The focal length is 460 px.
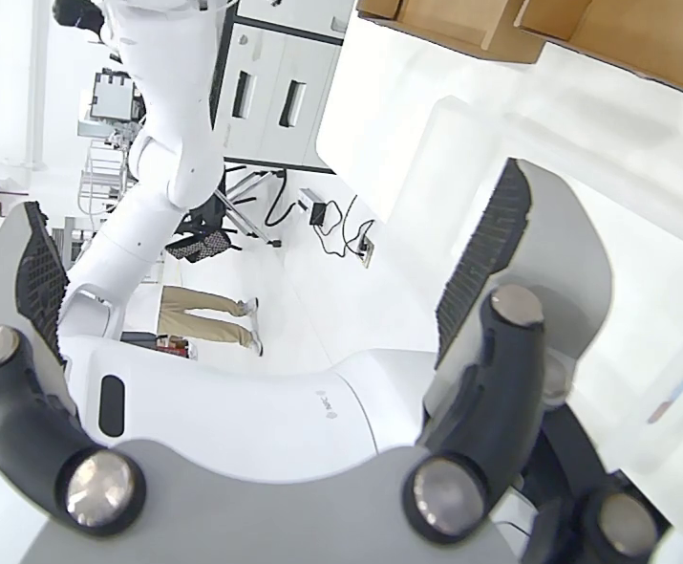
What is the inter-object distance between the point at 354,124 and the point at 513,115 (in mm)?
363

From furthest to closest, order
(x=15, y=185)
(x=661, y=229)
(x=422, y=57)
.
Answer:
(x=15, y=185) → (x=422, y=57) → (x=661, y=229)

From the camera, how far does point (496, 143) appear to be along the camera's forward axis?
0.52 meters

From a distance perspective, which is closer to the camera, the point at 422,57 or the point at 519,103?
the point at 519,103

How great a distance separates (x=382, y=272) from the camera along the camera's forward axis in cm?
221.2

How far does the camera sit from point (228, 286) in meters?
4.21

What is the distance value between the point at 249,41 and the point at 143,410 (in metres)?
0.79

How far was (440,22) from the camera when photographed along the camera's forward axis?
1.933 ft

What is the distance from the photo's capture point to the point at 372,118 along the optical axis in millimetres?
752

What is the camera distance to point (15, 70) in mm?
4481

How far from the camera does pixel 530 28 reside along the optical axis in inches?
15.83

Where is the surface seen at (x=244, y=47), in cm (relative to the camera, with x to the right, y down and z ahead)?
(-21.8, -50.2, 90.7)

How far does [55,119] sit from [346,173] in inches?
214.21

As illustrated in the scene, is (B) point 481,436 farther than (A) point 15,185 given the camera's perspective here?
No

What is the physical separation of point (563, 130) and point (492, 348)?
0.44 metres

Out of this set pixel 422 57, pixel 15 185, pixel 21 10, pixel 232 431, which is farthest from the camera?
pixel 15 185

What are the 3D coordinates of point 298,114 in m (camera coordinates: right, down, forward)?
(-0.113, -0.400, 1.066)

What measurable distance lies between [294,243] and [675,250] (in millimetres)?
2848

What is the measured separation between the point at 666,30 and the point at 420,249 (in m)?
0.37

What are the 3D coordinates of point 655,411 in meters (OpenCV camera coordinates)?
(0.239, 0.098, 0.396)

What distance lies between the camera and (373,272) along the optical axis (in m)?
2.29

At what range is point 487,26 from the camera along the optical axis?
1.697 feet

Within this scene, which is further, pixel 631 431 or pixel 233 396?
pixel 233 396
